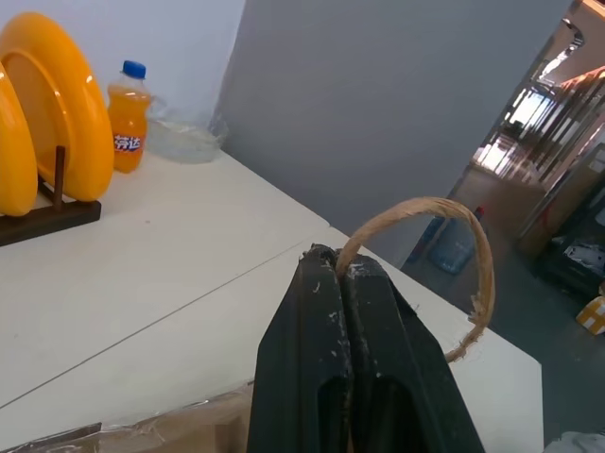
Which of these two is further from the camera: point x=326, y=310, point x=63, y=42? point x=63, y=42
Point x=239, y=26 or point x=136, y=347, farther from camera? point x=239, y=26
Point x=182, y=143 is less than 46 inches from camera, true? Write 1 for yes and 0 for no. 1
Is point x=137, y=140 nearer to the camera than point x=213, y=156, or the other way round? point x=137, y=140
Please estimate how far point x=239, y=26 lies from point x=63, y=42. Answer in inches. A rough figure will do. 19 inches
